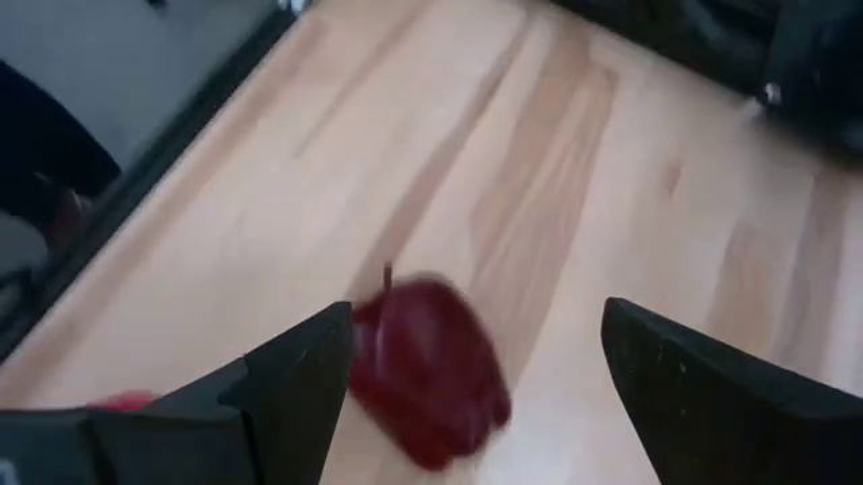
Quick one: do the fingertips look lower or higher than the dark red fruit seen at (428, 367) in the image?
The fingertips are higher in the image.
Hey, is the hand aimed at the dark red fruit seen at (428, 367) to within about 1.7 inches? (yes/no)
no
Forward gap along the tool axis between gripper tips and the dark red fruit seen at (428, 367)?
71 millimeters or so.
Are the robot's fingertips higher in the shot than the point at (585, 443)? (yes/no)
Yes.
